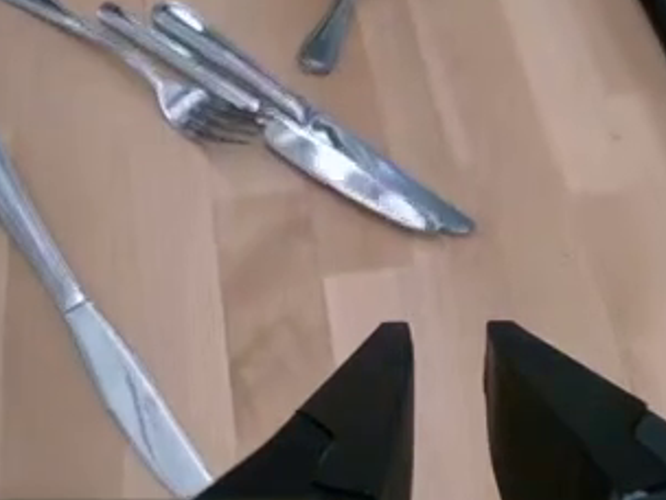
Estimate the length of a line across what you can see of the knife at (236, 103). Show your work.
True size ≈ 22.0 cm
Opposite edges: (99, 11), (429, 232)
Apparent size = sqrt((429 - 99)^2 + (232 - 11)^2) = 397 px
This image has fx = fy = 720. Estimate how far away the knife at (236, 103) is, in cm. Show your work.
Depth = focal length * true size / apparent size = 720 * 22.0 / 397 = 39.9 cm
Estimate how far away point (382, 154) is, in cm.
38.3
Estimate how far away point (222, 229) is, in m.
0.35
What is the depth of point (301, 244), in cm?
35.0
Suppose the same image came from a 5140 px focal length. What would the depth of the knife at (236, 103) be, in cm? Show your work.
Depth = focal length * true size / apparent size = 5140 * 22.0 / 397 = 284.8 cm
